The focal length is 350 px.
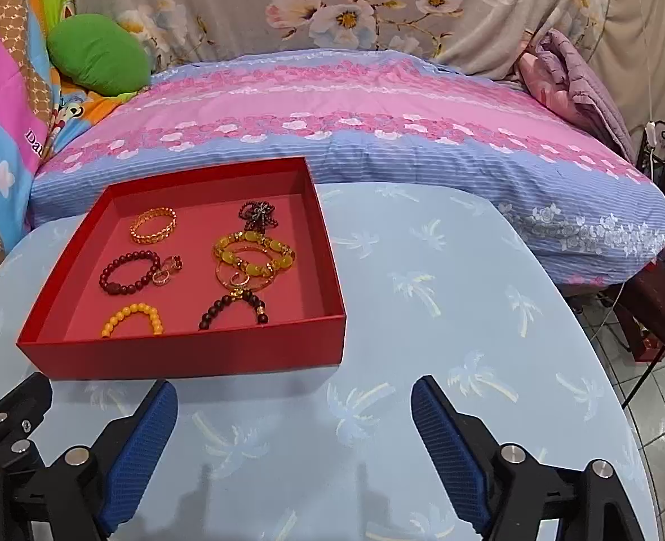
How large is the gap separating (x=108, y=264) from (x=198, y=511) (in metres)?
0.255

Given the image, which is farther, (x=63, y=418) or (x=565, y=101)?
(x=565, y=101)

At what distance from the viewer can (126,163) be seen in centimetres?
41.9

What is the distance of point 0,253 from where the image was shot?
0.323 metres

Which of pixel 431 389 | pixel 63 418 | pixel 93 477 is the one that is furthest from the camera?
pixel 63 418

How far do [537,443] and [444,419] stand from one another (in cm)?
15.8

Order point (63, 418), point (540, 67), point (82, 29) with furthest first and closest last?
point (540, 67) → point (82, 29) → point (63, 418)

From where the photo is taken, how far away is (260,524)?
0.151 metres

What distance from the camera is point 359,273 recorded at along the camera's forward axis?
30.2 centimetres

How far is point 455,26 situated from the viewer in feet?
3.023

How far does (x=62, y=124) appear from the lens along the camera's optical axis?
0.512m

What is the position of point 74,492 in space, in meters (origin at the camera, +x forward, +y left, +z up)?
(0.048, 0.055, -0.048)

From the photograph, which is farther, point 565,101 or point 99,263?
point 565,101

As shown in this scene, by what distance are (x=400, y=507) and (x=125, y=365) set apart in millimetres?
196

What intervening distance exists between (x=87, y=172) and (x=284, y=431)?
1.531 feet

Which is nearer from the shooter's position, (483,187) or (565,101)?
(483,187)

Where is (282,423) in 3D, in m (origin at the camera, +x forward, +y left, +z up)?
(0.199, 0.030, -0.094)

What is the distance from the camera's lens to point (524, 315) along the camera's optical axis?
26.9 cm

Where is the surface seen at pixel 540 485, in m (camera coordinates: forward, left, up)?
(0.060, -0.051, -0.048)

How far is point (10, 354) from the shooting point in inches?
8.41

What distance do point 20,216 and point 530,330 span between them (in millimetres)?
665

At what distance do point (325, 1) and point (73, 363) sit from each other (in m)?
1.154

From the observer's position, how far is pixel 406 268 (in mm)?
308
